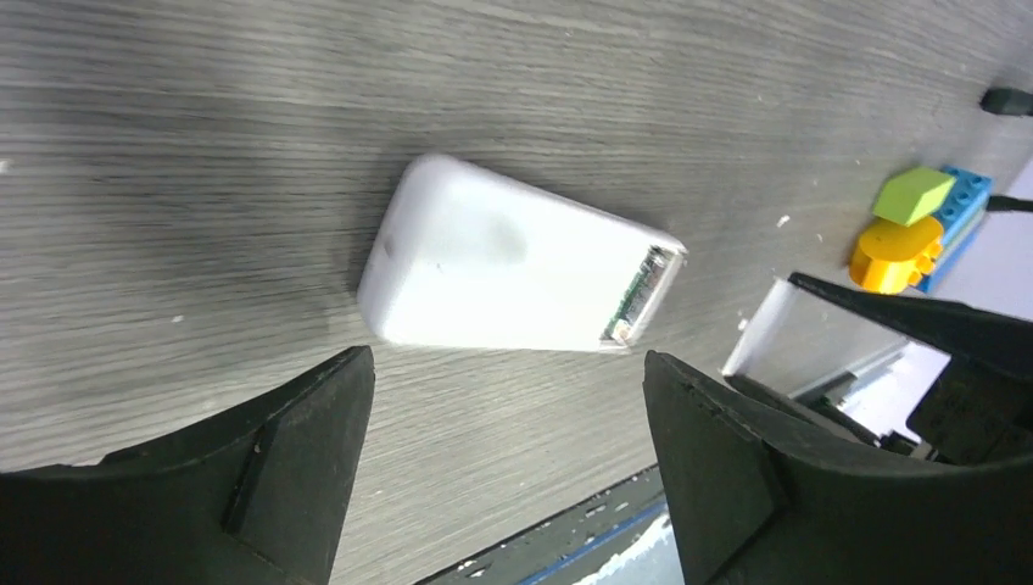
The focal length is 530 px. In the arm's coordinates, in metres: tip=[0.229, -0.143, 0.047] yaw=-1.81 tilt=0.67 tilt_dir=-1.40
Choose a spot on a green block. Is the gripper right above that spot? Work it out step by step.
Green block: pixel (913, 195)
Where the gripper would land: (468, 323)
Error right in the picture ≈ 0.336 m
Error up in the picture ≈ -0.046 m (measured in the arm's xy plane; from this camera angle, the point appears above the landing spot)
Picture right, in the arm's axes = (cos(yaw), sin(yaw)) = (cos(-1.81), sin(-1.81)) = (-0.237, -0.972)
Picture up, in the arm's axes = (-sin(yaw), cos(yaw)) = (0.972, -0.237)
Move = error right × picture right + error up × picture up = 0.336 × (-0.237, -0.972) + (-0.046) × (0.972, -0.237) = (-0.124, -0.316) m
Target = tip + move = (0.229, -0.143) + (-0.124, -0.316) = (0.105, -0.459) m
Distance to move = √((-0.124)² + (-0.316)²) = 0.339 m
Lined up (within 0.02 m)? 0.339 ≥ 0.02, so no
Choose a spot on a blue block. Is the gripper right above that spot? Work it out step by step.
Blue block: pixel (970, 191)
Where the gripper would land: (468, 323)
Error right in the picture ≈ 0.437 m
Error up in the picture ≈ -0.067 m (measured in the arm's xy plane; from this camera angle, the point appears above the landing spot)
Picture right, in the arm's axes = (cos(yaw), sin(yaw)) = (cos(-1.81), sin(-1.81)) = (-0.237, -0.972)
Picture up, in the arm's axes = (-sin(yaw), cos(yaw)) = (0.972, -0.237)
Move = error right × picture right + error up × picture up = 0.437 × (-0.237, -0.972) + (-0.067) × (0.972, -0.237) = (-0.169, -0.409) m
Target = tip + move = (0.229, -0.143) + (-0.169, -0.409) = (0.060, -0.552) m
Distance to move = √((-0.169)² + (-0.409)²) = 0.443 m
Lined up (within 0.02 m)? 0.443 ≥ 0.02, so no
